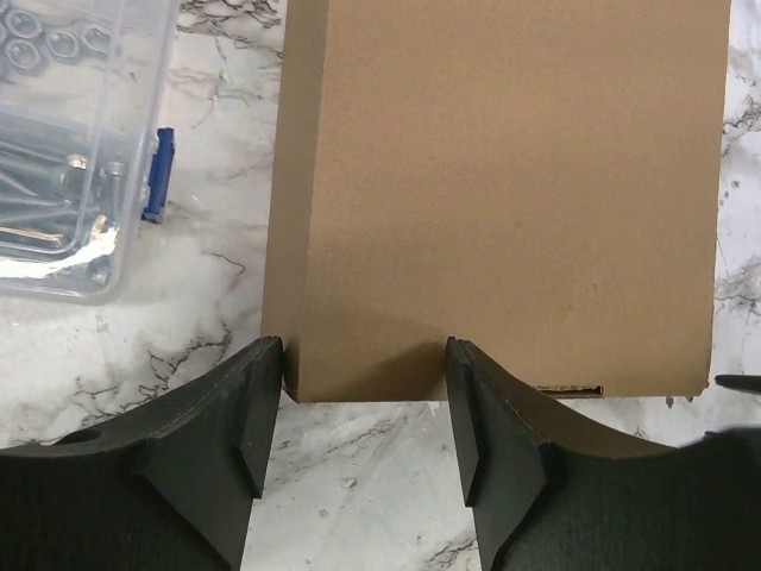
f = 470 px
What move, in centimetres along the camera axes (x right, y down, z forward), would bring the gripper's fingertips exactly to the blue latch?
[-6.1, -5.4, -0.9]
